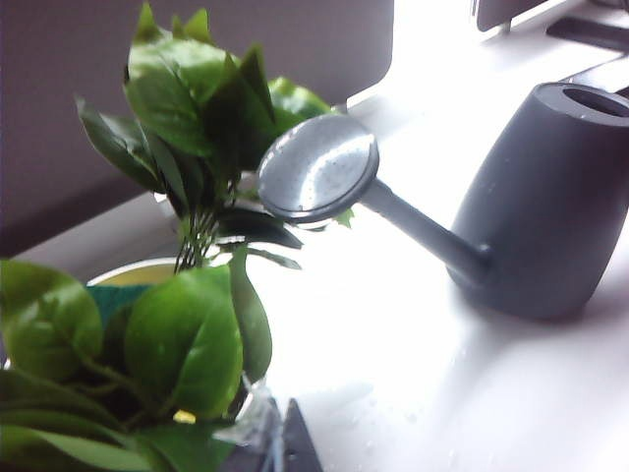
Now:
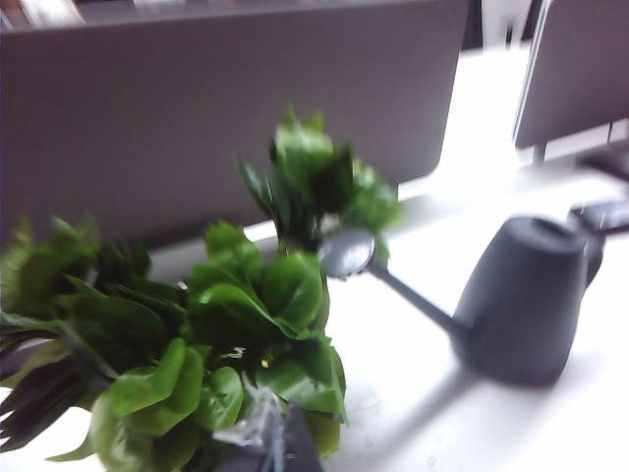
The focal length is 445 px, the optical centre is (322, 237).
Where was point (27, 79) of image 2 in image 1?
out of view
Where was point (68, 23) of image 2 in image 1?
out of view
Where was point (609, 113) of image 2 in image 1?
out of view
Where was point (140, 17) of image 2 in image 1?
out of view
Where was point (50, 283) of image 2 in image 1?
out of view
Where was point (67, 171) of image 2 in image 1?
out of view
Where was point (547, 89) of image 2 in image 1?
out of view
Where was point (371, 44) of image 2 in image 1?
out of view
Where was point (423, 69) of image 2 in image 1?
out of view
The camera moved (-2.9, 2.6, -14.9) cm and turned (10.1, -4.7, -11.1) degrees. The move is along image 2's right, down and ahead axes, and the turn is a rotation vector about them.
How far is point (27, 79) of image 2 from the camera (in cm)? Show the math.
In image 1: out of view, so can't triangulate
Depth by eye ≈ 47.7 cm
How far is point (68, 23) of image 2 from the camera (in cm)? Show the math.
In image 1: out of view, so can't triangulate
Depth by eye ≈ 46.8 cm
